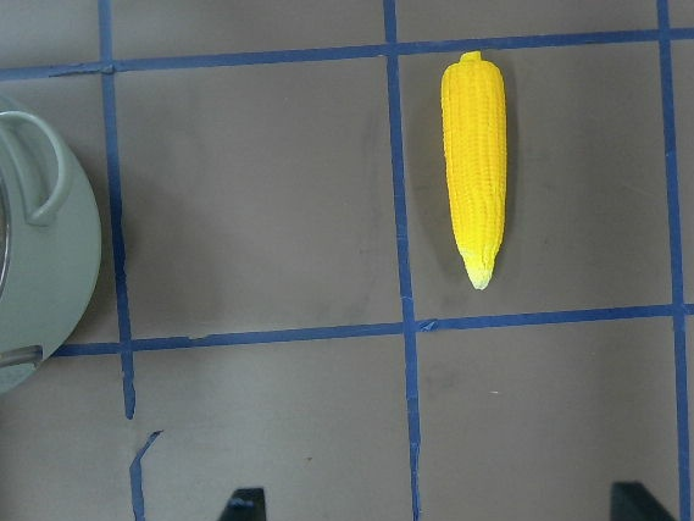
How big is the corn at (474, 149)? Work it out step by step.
Actual span ≈ 18.8 cm
Edge pixels: (472, 53), (478, 288)
Apparent span = √((478 − 472)² + (288 − 53)²) = 235 px
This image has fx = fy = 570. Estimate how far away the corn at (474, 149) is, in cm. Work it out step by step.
Distance from the camera = focal length × actual span / apparent span = 570 × 18.8 / 235 = 45.6 cm
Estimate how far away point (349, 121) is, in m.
0.48
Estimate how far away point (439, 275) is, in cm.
48.9
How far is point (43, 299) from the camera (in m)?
0.39
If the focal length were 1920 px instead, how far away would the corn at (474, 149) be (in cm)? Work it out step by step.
Distance from the camera = focal length × actual span / apparent span = 1920 × 18.8 / 235 = 153.6 cm
